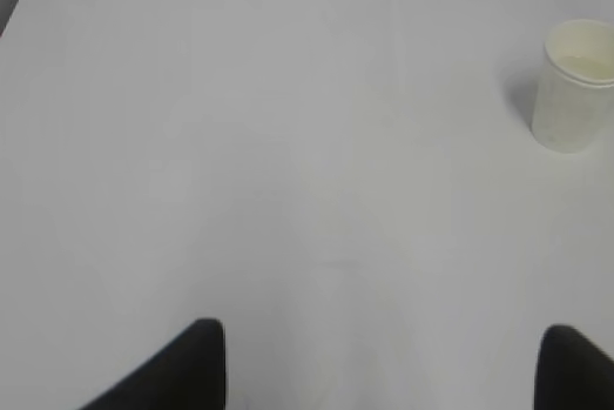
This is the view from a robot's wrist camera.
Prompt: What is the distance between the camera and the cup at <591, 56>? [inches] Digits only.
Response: 17.4

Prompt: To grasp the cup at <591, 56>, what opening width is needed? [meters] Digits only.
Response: 0.057

